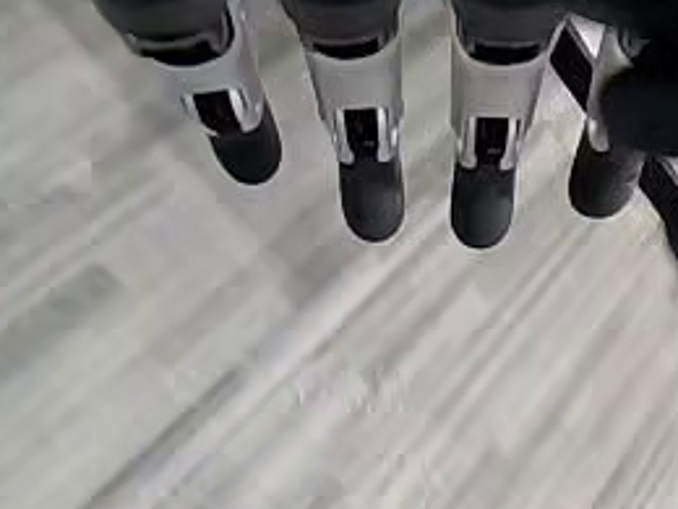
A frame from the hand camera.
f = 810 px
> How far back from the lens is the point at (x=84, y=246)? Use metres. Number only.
0.636
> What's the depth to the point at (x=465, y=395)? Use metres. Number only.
0.750
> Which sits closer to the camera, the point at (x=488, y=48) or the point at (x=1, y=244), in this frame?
point at (x=488, y=48)
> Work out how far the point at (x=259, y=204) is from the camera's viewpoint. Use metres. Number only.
0.710
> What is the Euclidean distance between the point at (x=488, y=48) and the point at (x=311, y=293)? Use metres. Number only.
0.574
